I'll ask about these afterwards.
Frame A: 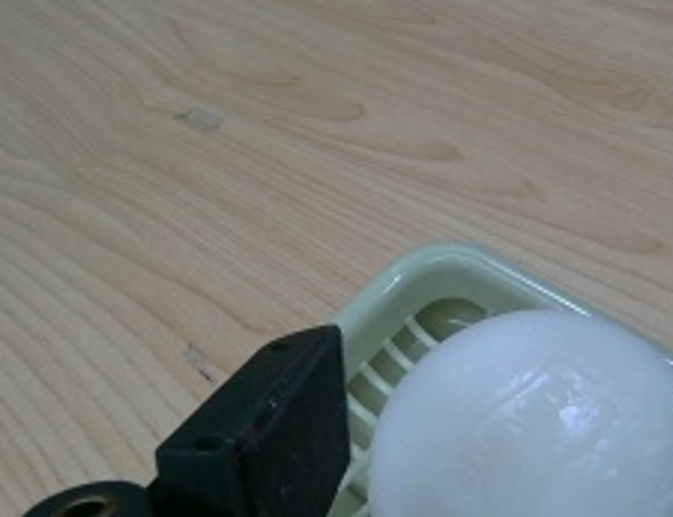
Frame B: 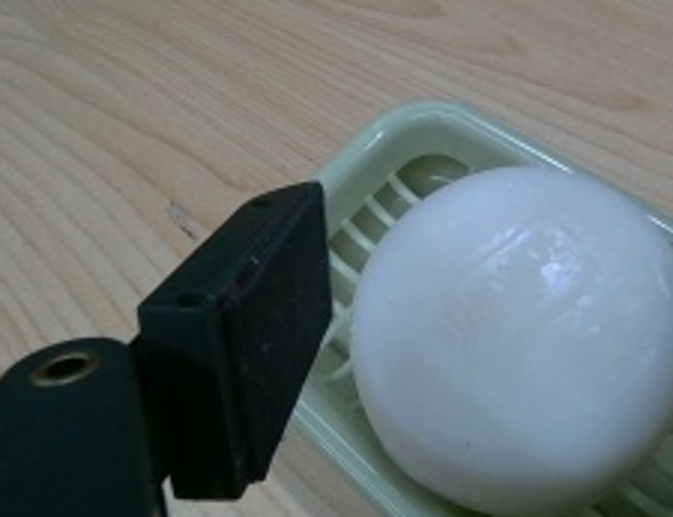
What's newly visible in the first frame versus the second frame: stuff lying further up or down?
up

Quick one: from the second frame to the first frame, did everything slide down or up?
down

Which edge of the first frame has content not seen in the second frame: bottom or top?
top

